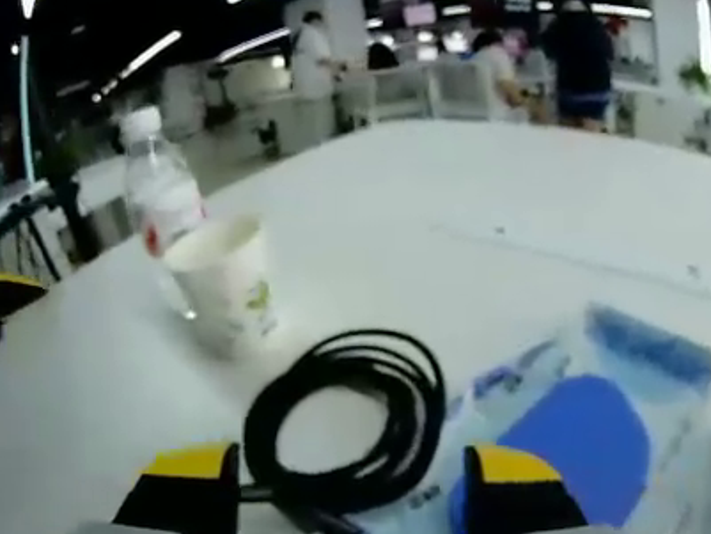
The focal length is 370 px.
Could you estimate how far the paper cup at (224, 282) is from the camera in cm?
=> 20.9 cm, roughly.
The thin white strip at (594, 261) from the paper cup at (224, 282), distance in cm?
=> I get 28.9 cm.
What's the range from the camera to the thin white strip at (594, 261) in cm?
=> The camera is 27.5 cm from the thin white strip at (594, 261).
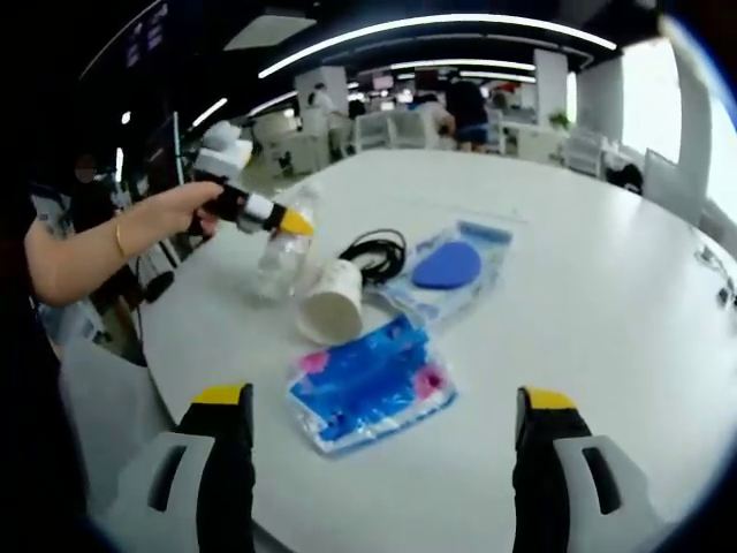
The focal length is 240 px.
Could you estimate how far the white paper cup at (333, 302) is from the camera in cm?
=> 22.9 cm, roughly.
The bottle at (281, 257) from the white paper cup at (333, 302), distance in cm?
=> I get 11.0 cm.
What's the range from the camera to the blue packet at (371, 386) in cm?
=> The camera is 19.3 cm from the blue packet at (371, 386).
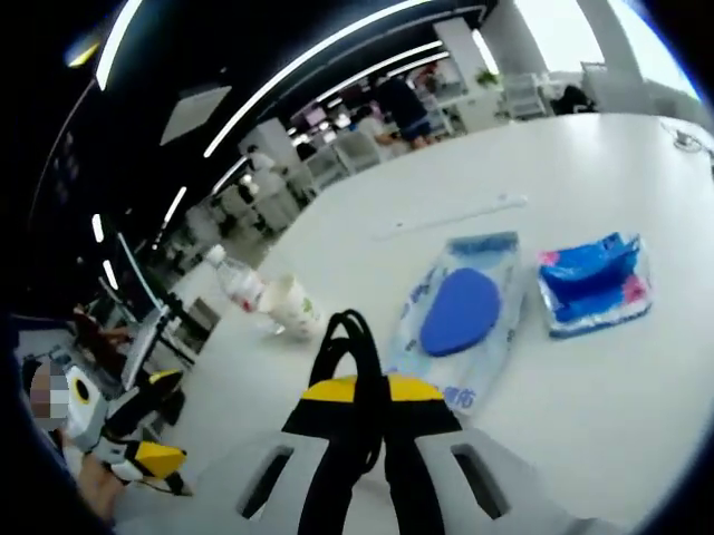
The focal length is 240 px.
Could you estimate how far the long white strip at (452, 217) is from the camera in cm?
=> 37.8 cm, roughly.
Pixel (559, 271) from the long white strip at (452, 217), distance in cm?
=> I get 23.2 cm.
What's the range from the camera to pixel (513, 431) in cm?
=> The camera is 12.4 cm from pixel (513, 431).
